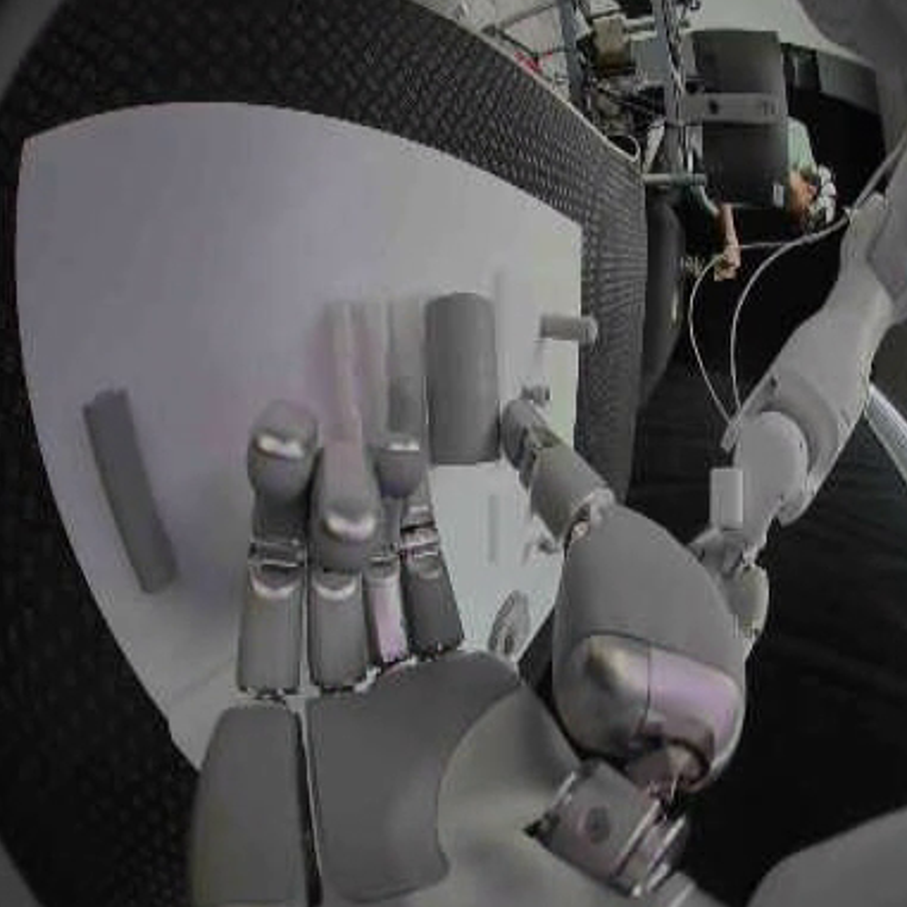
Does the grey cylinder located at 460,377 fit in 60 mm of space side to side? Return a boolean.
true
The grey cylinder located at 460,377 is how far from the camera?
14 cm
